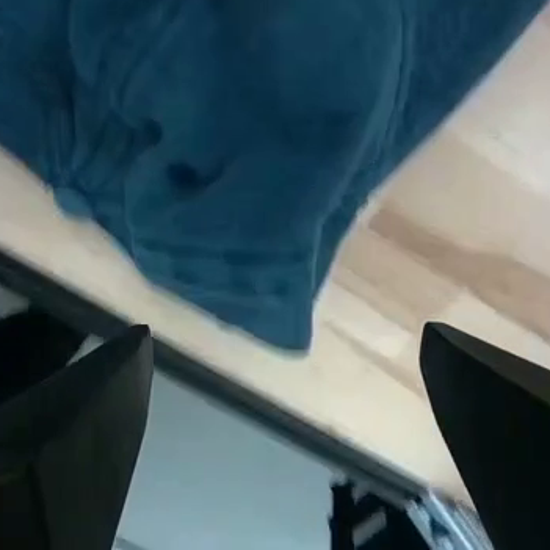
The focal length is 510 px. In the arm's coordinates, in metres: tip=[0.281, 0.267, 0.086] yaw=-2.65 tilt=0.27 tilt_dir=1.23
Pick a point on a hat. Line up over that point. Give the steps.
Hat: pixel (221, 143)
Spot straight below the gripper: (322, 237)
Gap right in the image: about -0.031 m
Gap up in the image: about 0.026 m
Image right, in the arm's axes = (cos(yaw), sin(yaw)) = (cos(-2.65), sin(-2.65)) = (-0.882, -0.472)
Image up, in the arm's axes = (-sin(yaw), cos(yaw)) = (0.472, -0.882)
Move = gap right * image right + gap up * image up = -0.031 * (-0.882, -0.472) + 0.026 * (0.472, -0.882) = (0.040, -0.008) m
Goal = tip + move = (0.281, 0.267) + (0.040, -0.008) = (0.321, 0.259) m
Length of the move = sqrt(0.040^2 + (-0.008)^2) = 0.041 m
Lined up before the move (within 0.02 m)? 0.041 >= 0.02, so no
